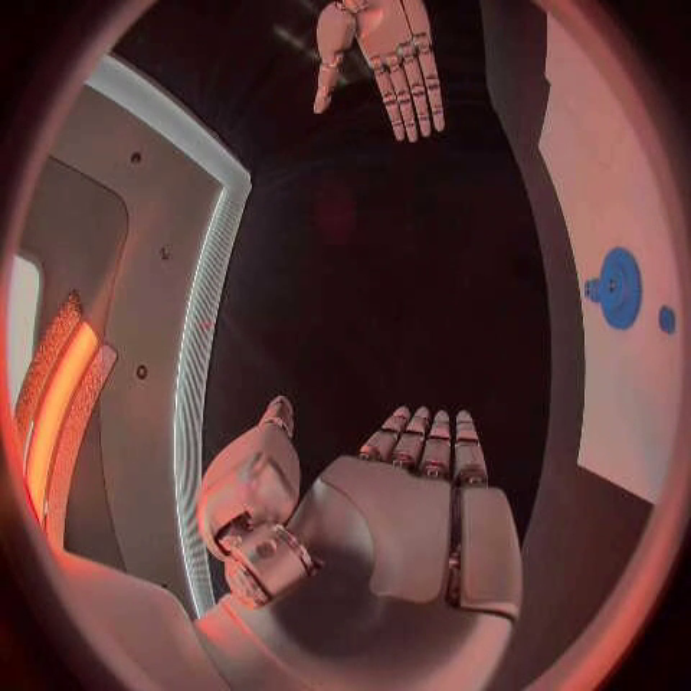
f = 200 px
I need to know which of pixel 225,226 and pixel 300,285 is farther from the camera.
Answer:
The farther one is pixel 225,226.
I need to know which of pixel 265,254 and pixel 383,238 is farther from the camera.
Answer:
The farther one is pixel 265,254.
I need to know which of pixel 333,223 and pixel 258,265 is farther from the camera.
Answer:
The farther one is pixel 258,265.
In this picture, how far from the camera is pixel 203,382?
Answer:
Estimated at 39 inches.
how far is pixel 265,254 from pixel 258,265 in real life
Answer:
Around 3 inches.
